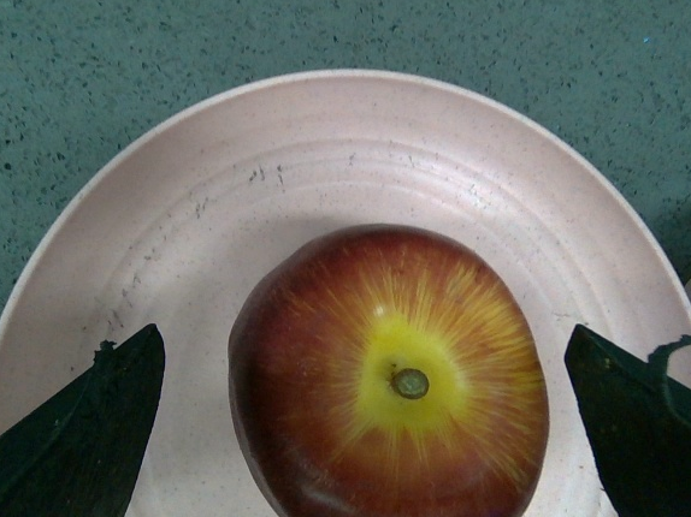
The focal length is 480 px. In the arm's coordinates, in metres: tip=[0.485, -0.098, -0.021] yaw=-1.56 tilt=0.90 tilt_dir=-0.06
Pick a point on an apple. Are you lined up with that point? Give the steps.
Apple: at (389, 400)
Where the gripper would land if lowered vertically: (363, 342)
Gap right in the picture ≈ 0.004 m
Gap up in the picture ≈ -0.012 m
Picture right, in the arm's axes = (cos(yaw), sin(yaw)) = (cos(-1.56), sin(-1.56)) = (0.011, -1.000)
Picture up, in the arm's axes = (-sin(yaw), cos(yaw)) = (1.000, 0.011)
Move = gap right × picture right + gap up × picture up = 0.004 × (0.011, -1.000) + (-0.012) × (1.000, 0.011) = (-0.012, -0.004) m
Target = tip + move = (0.485, -0.098) + (-0.012, -0.004) = (0.473, -0.102) m
Distance to move = √((-0.012)² + (-0.004)²) = 0.013 m
Lined up (within 0.02 m)? 0.013 < 0.02, so yes
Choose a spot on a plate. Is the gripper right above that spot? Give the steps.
Plate: at (284, 160)
Where the gripper would land if lowered vertically: (363, 342)
Gap right in the picture ≈ -0.017 m
Gap up in the picture ≈ 0.070 m
Picture right, in the arm's axes = (cos(yaw), sin(yaw)) = (cos(-1.56), sin(-1.56)) = (0.011, -1.000)
Picture up, in the arm's axes = (-sin(yaw), cos(yaw)) = (1.000, 0.011)
Move = gap right × picture right + gap up × picture up = -0.017 × (0.011, -1.000) + 0.070 × (1.000, 0.011) = (0.070, 0.018) m
Target = tip + move = (0.485, -0.098) + (0.070, 0.018) = (0.555, -0.080) m
Distance to move = √(0.070² + 0.018²) = 0.072 m
Lined up (within 0.02 m)? 0.072 ≥ 0.02, so no
